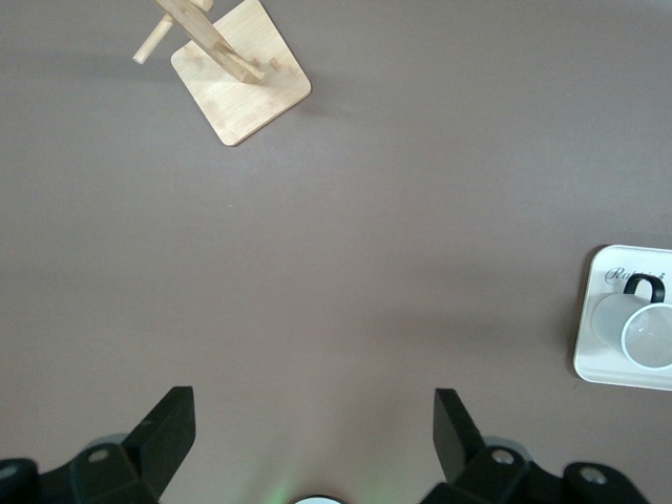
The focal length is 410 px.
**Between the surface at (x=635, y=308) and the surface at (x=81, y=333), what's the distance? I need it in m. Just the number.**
0.860

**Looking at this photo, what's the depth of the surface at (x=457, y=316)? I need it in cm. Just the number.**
64.7

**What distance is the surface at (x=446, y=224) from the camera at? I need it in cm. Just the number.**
62.8

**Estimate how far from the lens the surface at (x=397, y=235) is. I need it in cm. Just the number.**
63.5

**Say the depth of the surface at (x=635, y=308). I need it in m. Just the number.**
0.554

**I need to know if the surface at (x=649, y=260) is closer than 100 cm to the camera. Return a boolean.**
True

